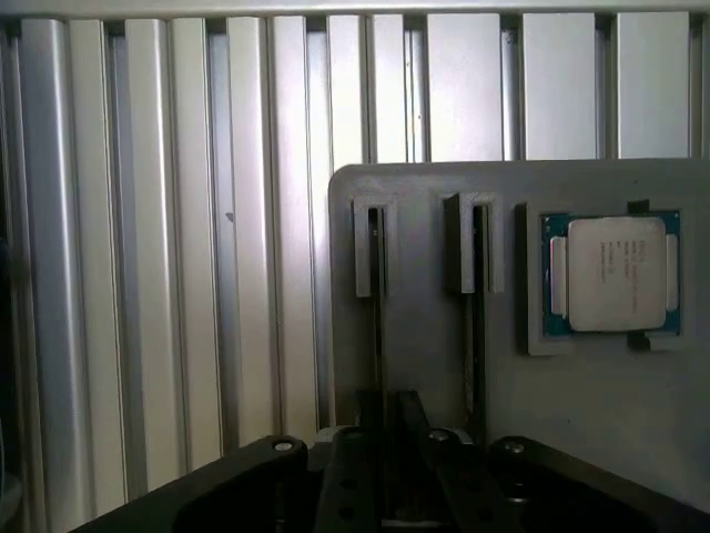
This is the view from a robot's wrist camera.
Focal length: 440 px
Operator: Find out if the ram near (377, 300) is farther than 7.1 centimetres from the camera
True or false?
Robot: True
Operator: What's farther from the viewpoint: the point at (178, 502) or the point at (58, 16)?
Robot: It's the point at (58, 16).
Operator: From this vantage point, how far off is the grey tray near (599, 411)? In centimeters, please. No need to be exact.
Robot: 18 centimetres from the camera.
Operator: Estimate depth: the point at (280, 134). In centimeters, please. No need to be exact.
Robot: Roughly 18 centimetres from the viewpoint.
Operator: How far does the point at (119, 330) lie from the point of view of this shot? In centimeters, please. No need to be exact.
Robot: The depth is 18 centimetres.
